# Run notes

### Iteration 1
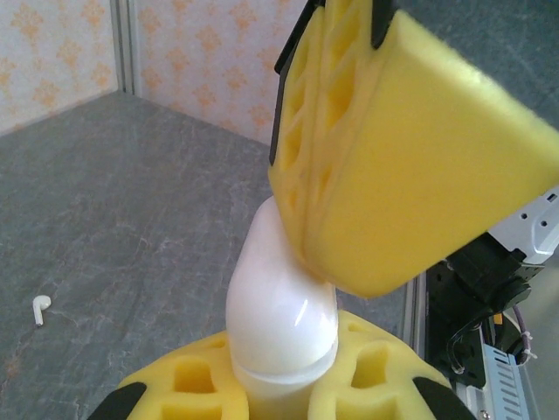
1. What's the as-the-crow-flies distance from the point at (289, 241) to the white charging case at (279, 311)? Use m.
0.013
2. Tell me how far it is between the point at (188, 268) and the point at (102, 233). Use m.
0.130
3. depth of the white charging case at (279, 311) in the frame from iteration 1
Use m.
0.058
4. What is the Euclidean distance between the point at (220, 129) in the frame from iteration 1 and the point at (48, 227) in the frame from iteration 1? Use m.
0.400

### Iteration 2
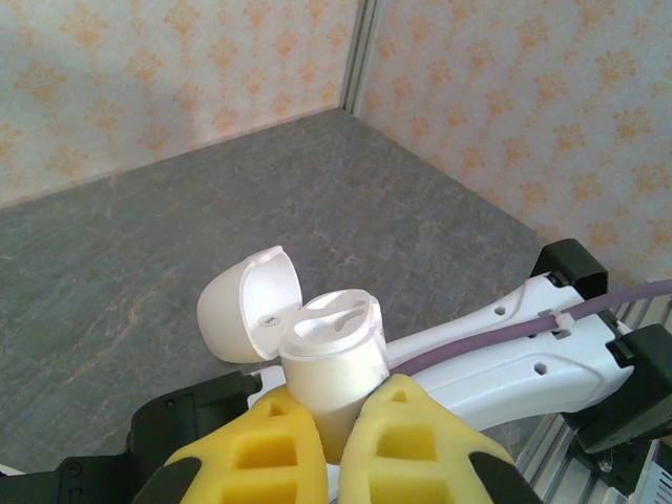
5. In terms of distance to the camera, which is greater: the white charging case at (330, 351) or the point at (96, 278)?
point at (96, 278)
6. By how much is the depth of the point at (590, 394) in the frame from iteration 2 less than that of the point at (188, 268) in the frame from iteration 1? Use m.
0.254
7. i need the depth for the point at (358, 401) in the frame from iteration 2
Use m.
0.082
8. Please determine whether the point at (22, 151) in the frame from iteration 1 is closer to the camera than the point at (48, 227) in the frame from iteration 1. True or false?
False.
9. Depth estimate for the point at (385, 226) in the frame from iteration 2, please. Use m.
0.708
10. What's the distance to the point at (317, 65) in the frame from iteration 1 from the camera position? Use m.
0.072
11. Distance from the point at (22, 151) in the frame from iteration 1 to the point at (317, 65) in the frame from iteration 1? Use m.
0.654
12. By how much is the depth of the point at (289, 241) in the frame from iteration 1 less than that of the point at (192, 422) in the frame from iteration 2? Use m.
0.128
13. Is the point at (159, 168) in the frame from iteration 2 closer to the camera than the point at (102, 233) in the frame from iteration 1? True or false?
False.
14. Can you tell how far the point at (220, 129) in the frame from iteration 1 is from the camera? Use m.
0.751
